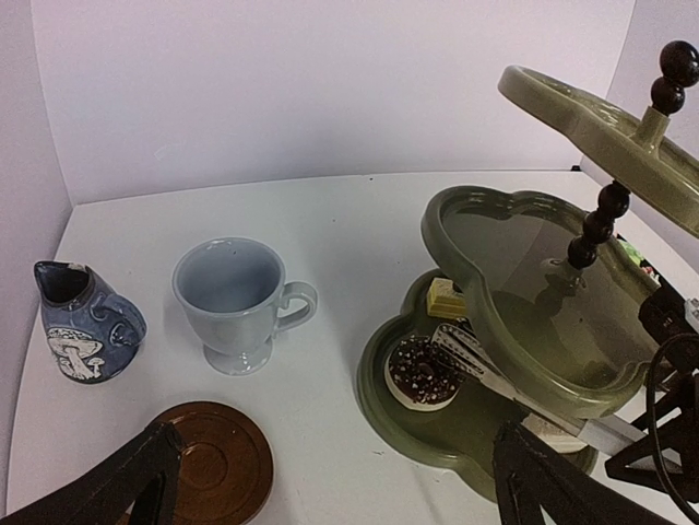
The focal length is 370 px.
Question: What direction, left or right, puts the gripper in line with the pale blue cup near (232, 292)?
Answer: I'd say left.

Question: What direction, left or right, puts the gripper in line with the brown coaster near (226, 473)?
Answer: I'd say left.

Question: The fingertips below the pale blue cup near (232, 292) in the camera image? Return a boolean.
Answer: True.

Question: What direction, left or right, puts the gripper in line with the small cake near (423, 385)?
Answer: I'd say right.

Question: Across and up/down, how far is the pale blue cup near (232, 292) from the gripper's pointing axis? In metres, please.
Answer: To line the gripper up with the pale blue cup near (232, 292) in its own frame, it should move 0.096 m to the left and 0.078 m down.

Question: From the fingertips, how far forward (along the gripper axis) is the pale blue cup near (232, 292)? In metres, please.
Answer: 0.214 m more.

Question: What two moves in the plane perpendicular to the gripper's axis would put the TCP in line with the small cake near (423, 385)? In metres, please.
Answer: The alignment correction needed for the small cake near (423, 385) in the end effector's frame is 0.069 m to the right and 0.133 m down.

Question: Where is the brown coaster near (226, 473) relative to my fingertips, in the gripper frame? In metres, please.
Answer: Go 0.084 m to the left, 0.158 m down and 0.083 m forward.

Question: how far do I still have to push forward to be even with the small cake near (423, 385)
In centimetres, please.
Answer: The small cake near (423, 385): 15.6 cm.

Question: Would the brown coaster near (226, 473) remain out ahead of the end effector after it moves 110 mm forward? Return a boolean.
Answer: false

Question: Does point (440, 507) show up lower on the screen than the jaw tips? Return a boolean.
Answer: True.

